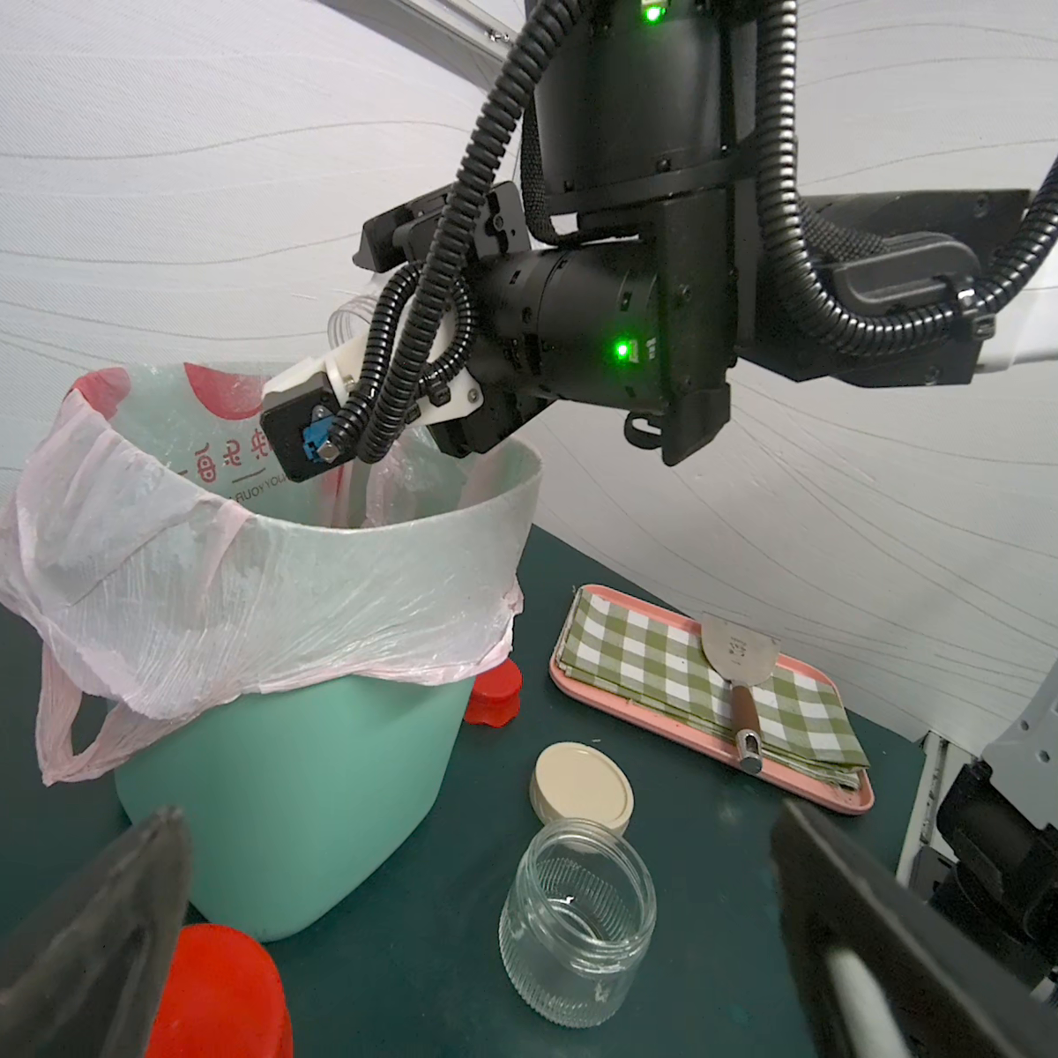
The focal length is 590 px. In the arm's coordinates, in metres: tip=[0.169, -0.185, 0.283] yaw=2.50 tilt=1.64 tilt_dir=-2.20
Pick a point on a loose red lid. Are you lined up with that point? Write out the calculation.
Loose red lid: at (495, 692)
Where the gripper would land, going straight down: below the picture
Error right in the picture ~ 0.067 m
Error up in the picture ~ 0.341 m
Picture right, in the arm's axes = (cos(yaw), sin(yaw)) = (cos(2.50), sin(2.50)) = (-0.801, 0.598)
Picture up, in the arm's axes = (-sin(yaw), cos(yaw)) = (-0.598, -0.801)
Move = error right * picture right + error up * picture up = 0.067 * (-0.801, 0.598) + 0.341 * (-0.598, -0.801) = (-0.258, -0.233) m
Target = tip + move = (0.169, -0.185) + (-0.258, -0.233) = (-0.089, -0.418) m
Distance to move = sqrt((-0.258)**2 + (-0.233)**2) = 0.348 m
Lined up (within 0.02 m)? 0.348 >= 0.02, so no
